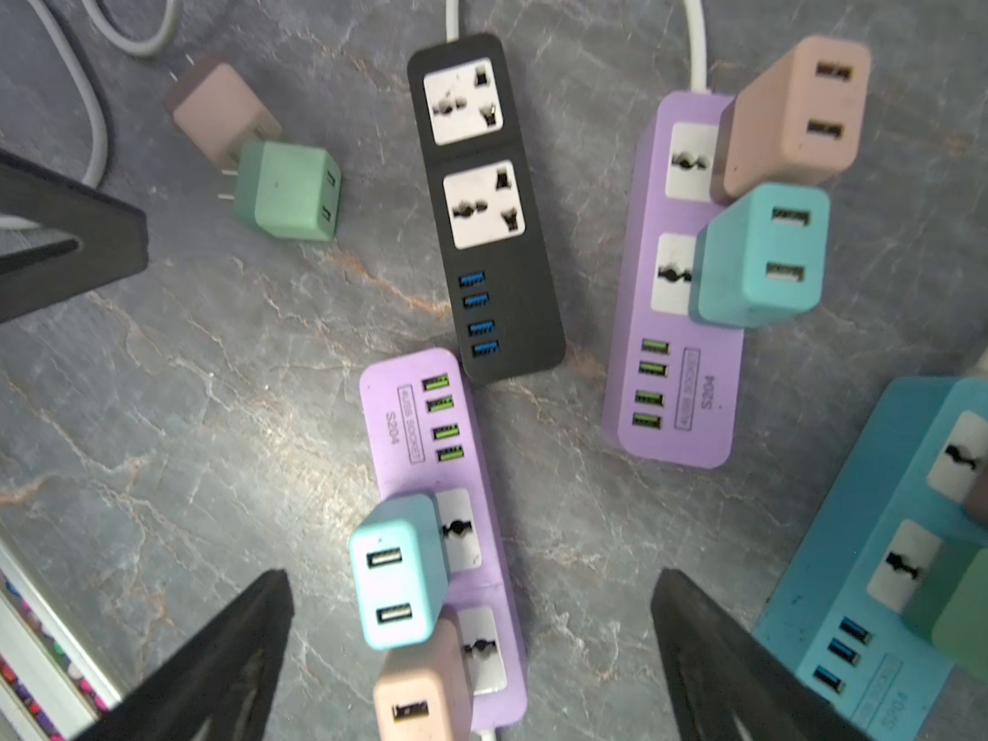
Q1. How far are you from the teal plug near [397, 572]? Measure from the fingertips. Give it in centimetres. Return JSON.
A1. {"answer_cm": 6.2}

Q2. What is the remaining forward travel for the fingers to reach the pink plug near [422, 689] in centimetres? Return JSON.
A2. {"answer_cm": 1.9}

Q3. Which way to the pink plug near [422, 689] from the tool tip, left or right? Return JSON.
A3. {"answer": "left"}

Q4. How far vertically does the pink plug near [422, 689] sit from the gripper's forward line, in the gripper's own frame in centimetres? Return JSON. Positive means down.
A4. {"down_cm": 7.5}

